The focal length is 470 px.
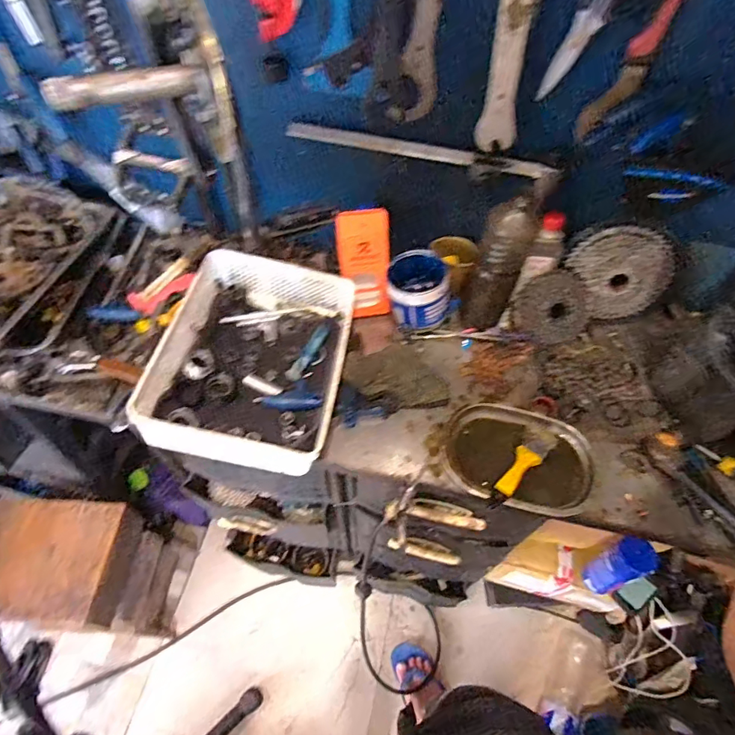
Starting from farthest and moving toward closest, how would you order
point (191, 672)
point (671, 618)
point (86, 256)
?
point (191, 672) > point (671, 618) > point (86, 256)

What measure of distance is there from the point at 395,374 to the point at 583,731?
102.8 centimetres

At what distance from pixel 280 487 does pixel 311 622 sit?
65.2cm

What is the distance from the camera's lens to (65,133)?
2.507 ft

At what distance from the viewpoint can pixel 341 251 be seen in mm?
760

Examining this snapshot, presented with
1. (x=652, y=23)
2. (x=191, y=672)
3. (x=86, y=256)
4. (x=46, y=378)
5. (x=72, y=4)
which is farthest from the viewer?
(x=191, y=672)

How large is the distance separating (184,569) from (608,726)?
1164 millimetres

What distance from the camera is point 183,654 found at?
130.5cm

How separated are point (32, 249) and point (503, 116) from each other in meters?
0.770

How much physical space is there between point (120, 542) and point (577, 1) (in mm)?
1285

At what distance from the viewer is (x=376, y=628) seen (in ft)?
4.265

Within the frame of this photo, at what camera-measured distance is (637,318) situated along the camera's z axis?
0.818m

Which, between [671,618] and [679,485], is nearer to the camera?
[679,485]

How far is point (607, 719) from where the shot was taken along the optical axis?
1090 millimetres

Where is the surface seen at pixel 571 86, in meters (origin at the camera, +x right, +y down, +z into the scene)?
(0.250, -0.344, 0.571)

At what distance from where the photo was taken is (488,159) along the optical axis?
2.146 ft

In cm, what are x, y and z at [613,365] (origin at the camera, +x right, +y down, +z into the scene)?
(41.1, -0.2, 78.0)

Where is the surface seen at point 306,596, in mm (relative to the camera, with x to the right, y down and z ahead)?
(-176, 662, 1346)

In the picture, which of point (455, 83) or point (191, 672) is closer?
point (455, 83)

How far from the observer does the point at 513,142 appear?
62.3 centimetres

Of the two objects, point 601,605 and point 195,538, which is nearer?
point 601,605

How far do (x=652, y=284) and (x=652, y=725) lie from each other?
38.84 inches

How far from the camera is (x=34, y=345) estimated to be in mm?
763
